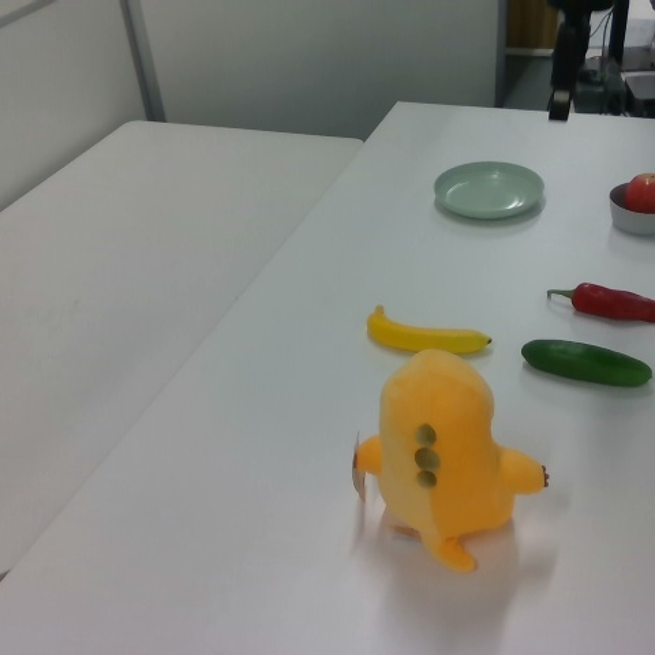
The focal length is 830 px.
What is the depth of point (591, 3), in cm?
89.0
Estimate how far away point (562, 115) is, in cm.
93.9
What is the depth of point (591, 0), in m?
0.888
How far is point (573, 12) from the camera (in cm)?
89.6
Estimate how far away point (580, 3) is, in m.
0.890
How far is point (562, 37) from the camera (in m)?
0.883
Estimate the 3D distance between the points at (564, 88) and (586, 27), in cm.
8.4
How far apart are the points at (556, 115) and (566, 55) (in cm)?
7.3
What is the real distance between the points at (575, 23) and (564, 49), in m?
0.036
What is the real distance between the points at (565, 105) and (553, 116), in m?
0.020
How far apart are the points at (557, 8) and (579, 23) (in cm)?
2.9
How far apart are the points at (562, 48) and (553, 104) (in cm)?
7.0
